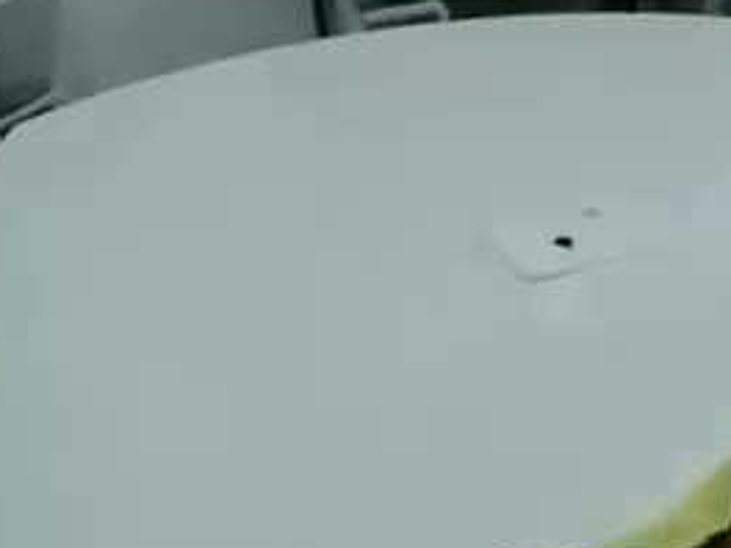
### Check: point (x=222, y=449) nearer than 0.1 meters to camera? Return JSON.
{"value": false}

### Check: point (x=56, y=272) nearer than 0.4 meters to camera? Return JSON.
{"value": true}

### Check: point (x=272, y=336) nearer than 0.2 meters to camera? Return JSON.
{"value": false}

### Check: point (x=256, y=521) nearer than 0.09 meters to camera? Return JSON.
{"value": false}

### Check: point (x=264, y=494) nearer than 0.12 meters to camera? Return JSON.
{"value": false}

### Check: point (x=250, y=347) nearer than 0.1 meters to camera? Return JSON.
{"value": false}

